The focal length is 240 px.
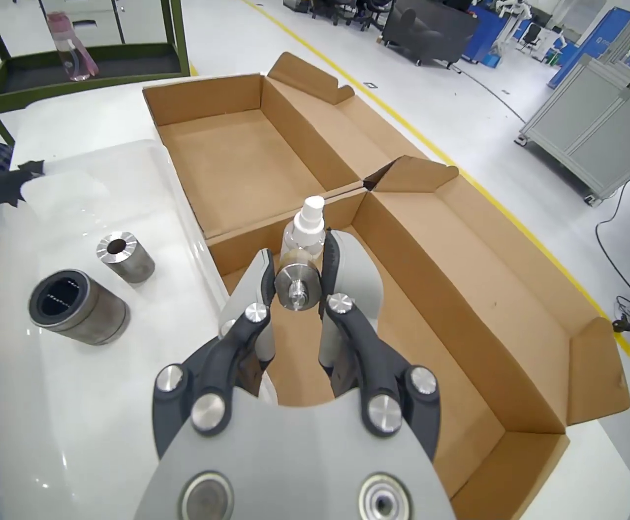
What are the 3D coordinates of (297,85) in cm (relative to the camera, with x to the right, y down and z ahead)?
(-1.9, -33.7, 46.3)

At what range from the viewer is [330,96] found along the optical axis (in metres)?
0.522

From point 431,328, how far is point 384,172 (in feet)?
0.676

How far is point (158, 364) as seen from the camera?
0.750ft

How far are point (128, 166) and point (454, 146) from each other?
1987 mm

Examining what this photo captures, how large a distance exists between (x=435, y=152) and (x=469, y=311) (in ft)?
5.402

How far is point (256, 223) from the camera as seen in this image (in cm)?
25.0

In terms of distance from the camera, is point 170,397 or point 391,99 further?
point 391,99

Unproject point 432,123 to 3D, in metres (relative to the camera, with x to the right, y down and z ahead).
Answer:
(0.978, -0.995, 1.747)

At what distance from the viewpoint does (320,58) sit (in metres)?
2.070

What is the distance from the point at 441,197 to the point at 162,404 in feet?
1.549

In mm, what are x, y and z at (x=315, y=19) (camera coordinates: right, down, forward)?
(118, -2872, 2723)

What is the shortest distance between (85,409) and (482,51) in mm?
4406

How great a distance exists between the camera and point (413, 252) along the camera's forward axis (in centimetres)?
27.5

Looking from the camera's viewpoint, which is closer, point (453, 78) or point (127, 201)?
point (127, 201)

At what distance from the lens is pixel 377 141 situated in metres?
0.491

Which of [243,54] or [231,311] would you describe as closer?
[231,311]

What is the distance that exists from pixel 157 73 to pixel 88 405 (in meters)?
1.091

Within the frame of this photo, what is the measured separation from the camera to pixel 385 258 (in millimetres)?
314

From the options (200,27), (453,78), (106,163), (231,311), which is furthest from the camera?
(453,78)

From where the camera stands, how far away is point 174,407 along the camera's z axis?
0.063 m

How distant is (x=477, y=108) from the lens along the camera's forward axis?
2.072 metres

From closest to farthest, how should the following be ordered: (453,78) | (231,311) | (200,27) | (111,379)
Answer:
(231,311) < (111,379) < (200,27) < (453,78)
